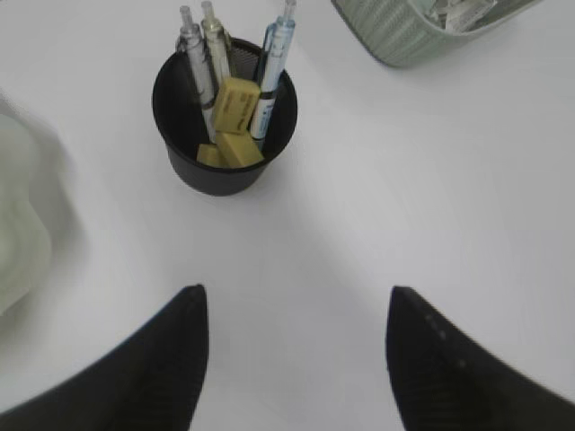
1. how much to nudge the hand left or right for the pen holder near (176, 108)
7.1 cm to the left
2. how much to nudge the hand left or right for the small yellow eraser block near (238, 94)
3.3 cm to the left
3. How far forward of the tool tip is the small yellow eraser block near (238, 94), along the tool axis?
16.5 cm
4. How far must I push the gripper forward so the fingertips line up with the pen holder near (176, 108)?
17.2 cm
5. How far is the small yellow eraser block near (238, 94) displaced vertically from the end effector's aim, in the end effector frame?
4.0 cm up
